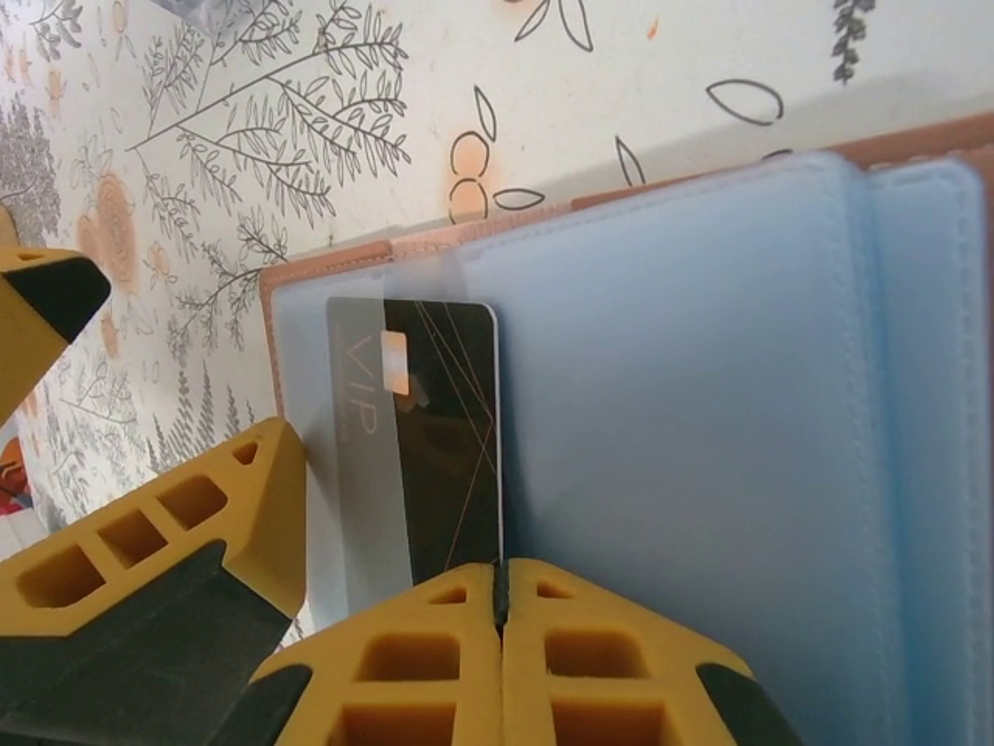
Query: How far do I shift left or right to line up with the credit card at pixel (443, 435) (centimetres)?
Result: Left by 1.1 cm
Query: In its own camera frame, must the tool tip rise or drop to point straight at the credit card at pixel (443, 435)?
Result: Up
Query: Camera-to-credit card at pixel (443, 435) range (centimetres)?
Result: 11.3 cm
